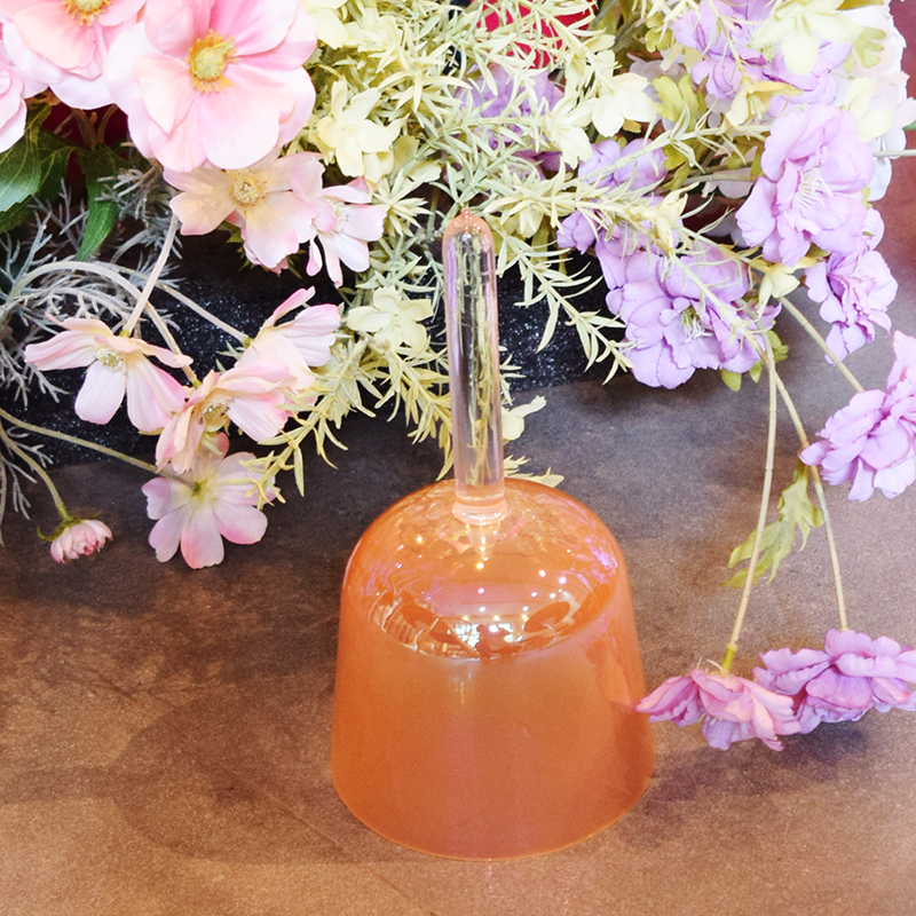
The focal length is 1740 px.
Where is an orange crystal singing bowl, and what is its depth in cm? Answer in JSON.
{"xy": [487, 638], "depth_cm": 85.9}
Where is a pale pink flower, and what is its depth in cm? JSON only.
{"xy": [113, 372], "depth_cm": 97.3}
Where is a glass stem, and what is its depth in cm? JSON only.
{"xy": [474, 370], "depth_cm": 86.6}
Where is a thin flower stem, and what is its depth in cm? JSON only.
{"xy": [760, 516], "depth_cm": 95.2}
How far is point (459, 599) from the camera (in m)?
0.866
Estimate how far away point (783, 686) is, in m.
0.920
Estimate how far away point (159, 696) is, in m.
1.022
